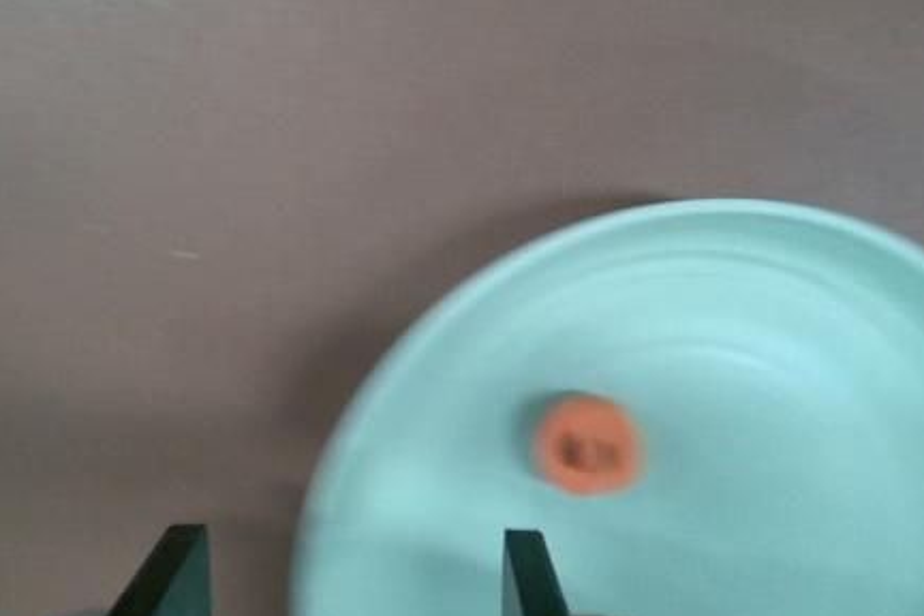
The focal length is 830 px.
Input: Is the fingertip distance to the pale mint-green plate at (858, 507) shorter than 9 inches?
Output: yes
